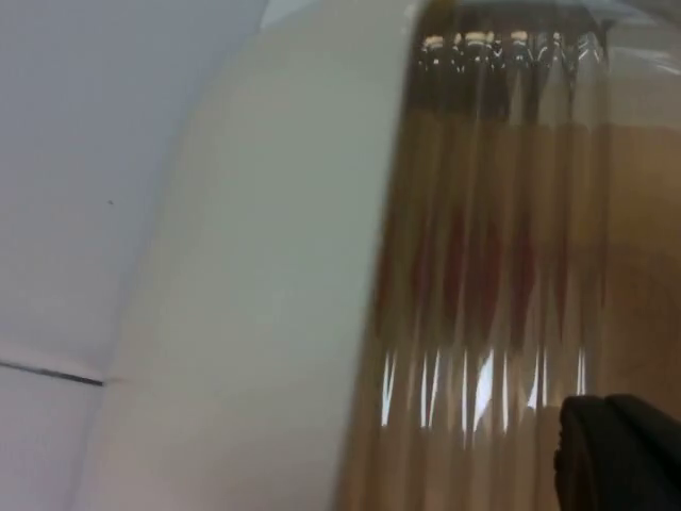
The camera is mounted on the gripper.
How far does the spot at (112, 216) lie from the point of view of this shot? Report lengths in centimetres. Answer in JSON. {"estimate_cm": 42.8}
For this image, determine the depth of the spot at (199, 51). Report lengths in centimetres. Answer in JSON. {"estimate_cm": 48.0}
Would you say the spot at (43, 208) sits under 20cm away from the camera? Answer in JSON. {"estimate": false}
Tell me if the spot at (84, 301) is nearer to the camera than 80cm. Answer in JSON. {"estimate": true}
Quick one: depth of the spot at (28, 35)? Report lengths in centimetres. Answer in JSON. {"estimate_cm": 34.7}
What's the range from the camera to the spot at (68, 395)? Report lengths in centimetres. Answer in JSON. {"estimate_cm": 42.4}
